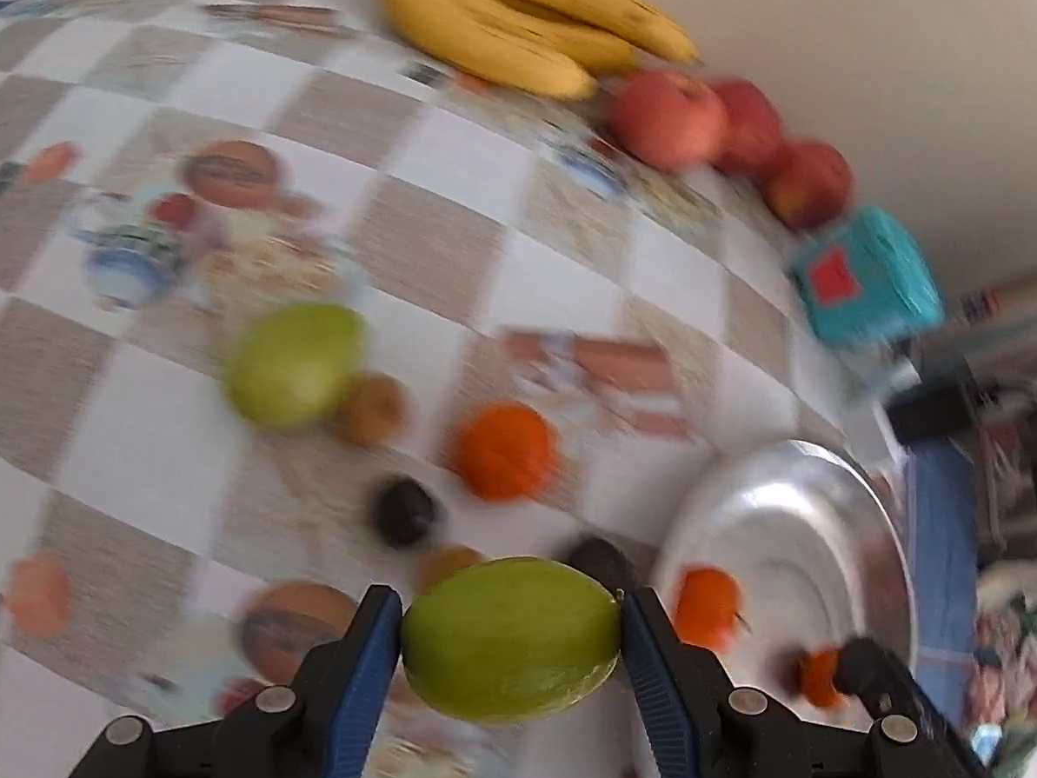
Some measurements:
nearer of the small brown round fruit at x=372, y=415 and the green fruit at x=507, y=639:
the green fruit
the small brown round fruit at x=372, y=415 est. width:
2.3 centimetres
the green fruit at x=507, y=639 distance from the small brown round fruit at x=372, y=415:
10.0 centimetres
